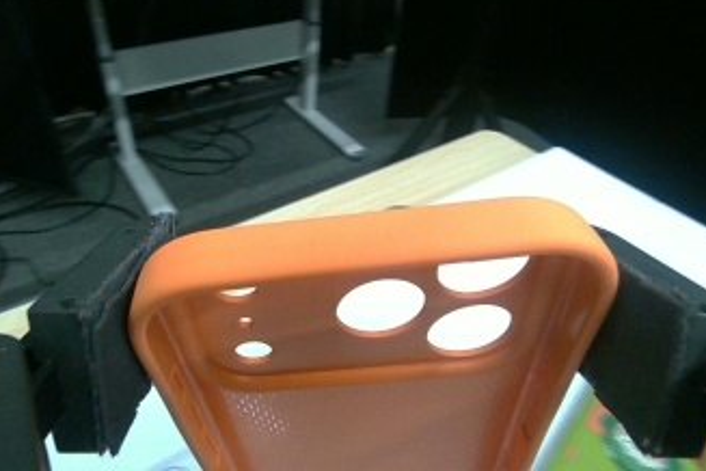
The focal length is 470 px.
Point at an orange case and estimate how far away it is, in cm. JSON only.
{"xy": [361, 400], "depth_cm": 9.6}
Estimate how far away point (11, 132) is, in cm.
124.9
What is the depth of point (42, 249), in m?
1.353
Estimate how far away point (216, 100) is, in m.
2.048
